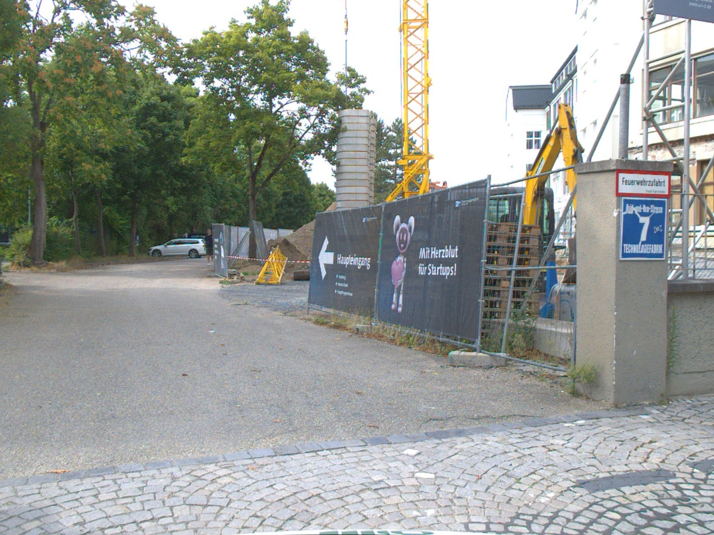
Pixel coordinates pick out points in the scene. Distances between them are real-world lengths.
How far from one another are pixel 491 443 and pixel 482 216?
340 centimetres

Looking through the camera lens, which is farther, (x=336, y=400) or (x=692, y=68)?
(x=692, y=68)

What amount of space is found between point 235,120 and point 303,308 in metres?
18.0

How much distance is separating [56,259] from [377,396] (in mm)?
28407

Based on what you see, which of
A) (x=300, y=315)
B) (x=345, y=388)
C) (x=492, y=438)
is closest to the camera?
(x=492, y=438)

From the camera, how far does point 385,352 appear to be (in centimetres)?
944

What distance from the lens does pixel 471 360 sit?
791 centimetres

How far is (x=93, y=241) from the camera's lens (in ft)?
139

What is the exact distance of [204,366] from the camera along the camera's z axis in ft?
27.5

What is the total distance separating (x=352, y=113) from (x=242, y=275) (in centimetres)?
857

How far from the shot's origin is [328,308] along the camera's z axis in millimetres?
13596

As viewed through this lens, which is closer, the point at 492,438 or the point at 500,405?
the point at 492,438

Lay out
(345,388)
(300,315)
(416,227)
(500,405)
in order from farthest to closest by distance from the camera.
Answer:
(300,315)
(416,227)
(345,388)
(500,405)

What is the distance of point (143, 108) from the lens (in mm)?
40333

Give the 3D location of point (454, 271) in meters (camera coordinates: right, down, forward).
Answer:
(1.19, 0.05, 8.82)

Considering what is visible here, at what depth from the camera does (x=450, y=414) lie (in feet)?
19.9

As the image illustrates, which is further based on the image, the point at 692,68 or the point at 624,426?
the point at 692,68

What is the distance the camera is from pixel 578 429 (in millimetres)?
5629

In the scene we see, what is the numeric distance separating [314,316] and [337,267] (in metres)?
1.53

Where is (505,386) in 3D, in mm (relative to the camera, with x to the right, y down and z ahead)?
(1450, 1108, 7078)

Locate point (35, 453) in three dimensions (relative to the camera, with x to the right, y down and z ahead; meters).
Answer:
(-2.22, 1.22, 4.93)

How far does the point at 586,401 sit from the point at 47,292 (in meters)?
17.2

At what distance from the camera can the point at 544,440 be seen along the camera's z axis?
5322 mm
